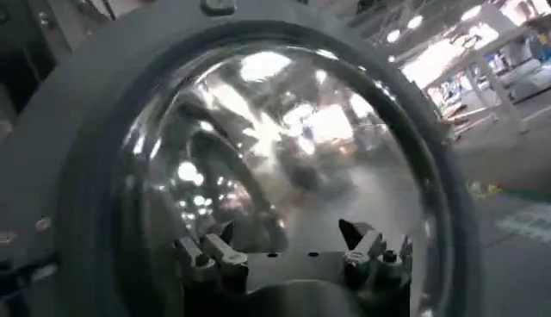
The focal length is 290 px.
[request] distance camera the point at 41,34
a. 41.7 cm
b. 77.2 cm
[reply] a
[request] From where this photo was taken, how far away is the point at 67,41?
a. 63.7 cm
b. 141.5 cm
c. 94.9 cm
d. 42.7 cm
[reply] d
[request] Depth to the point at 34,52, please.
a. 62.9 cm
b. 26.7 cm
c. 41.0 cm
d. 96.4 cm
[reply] c
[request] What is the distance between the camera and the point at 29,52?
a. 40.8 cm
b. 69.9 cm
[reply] a
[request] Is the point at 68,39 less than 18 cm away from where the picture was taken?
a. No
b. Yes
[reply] a
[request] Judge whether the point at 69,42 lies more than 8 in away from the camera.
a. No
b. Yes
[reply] b
